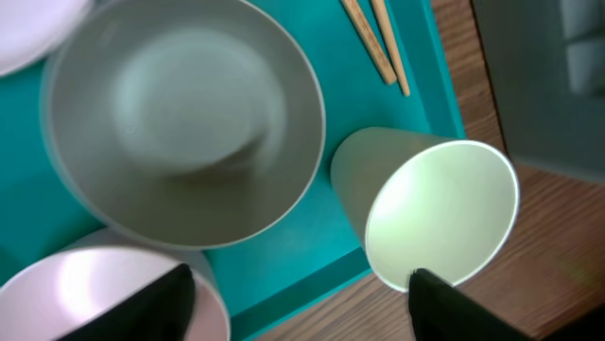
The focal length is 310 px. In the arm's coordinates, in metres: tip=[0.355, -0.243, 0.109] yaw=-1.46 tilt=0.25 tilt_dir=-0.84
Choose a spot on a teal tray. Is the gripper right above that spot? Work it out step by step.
Teal tray: pixel (288, 266)
Spot straight below the gripper: (270, 181)
Offset right in the picture ~ 0.014 m
Offset up in the picture ~ -0.078 m
Picture right, in the arm's axes = (cos(yaw), sin(yaw)) = (cos(-1.46), sin(-1.46)) = (0.111, -0.994)
Picture up, in the arm's axes = (-sin(yaw), cos(yaw)) = (0.994, 0.111)
Move = offset right * picture right + offset up * picture up = 0.014 * (0.111, -0.994) + (-0.078) * (0.994, 0.111) = (-0.076, -0.023) m
Goal = tip + move = (0.355, -0.243) + (-0.076, -0.023) = (0.279, -0.266) m
Length of the move = sqrt((-0.076)**2 + (-0.023)**2) = 0.079 m
Lined up (within 0.02 m)? 0.079 >= 0.02, so no
